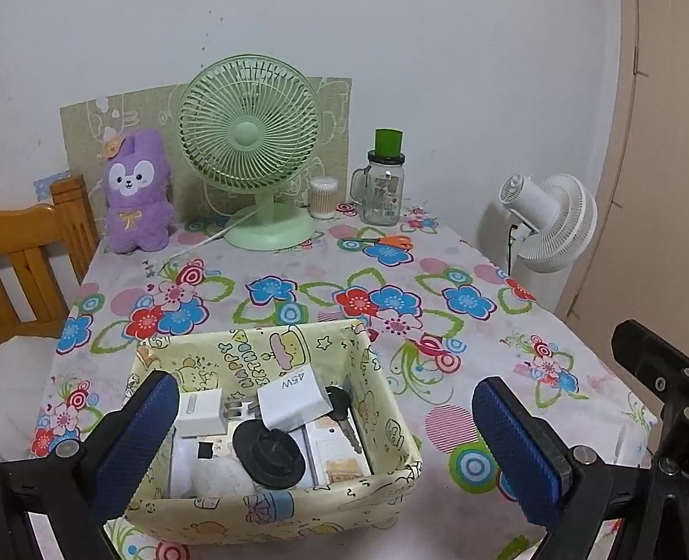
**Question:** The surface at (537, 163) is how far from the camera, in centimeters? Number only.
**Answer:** 96.0

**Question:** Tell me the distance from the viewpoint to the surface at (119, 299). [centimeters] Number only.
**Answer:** 45.6

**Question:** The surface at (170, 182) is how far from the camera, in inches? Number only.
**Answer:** 24.8

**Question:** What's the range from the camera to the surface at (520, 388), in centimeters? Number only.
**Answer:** 35.8

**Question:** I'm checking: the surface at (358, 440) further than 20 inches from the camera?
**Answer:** no

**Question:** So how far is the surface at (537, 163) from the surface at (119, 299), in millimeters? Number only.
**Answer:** 1148

